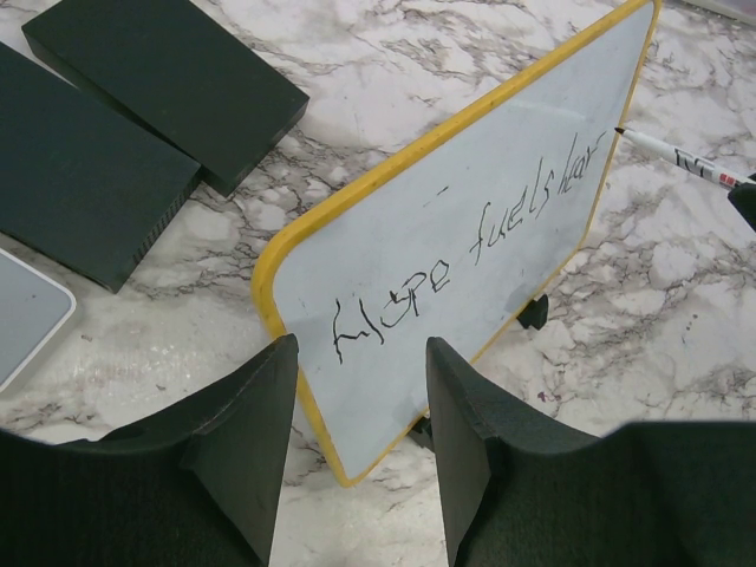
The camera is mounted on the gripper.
Are my finger tips less than 60 centimetres off from the white marker? Write 1 for yes and 0 for no.
1
How far should I advance the hand so its fingertips are level with the whiteboard at (437,247)? Roughly is fine. Spell it out.
seven centimetres
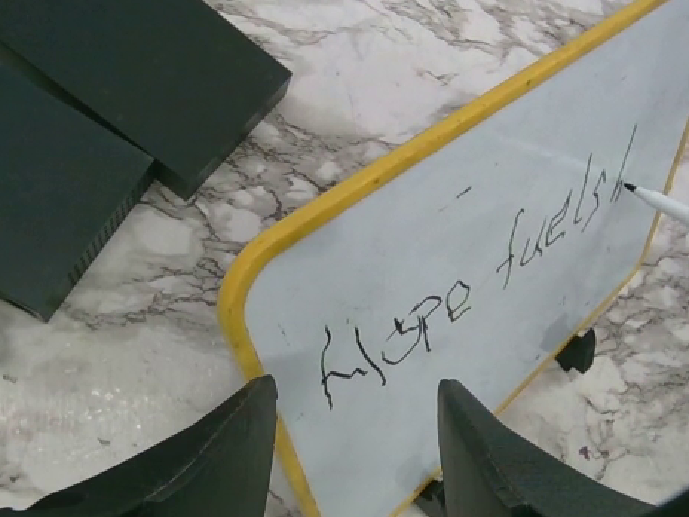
Are my finger tips less than 5.9 centimetres off from the whiteboard at (461,259)? Write 1 for yes and 0 for no.
0
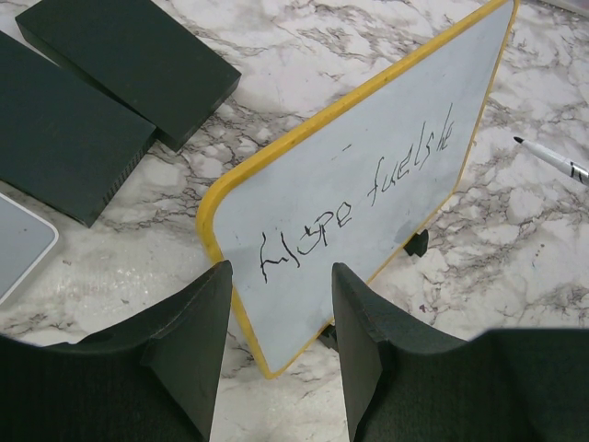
Are my finger tips less than 11 centimetres off from the marker? Write 1 for yes and 0 for no.
0
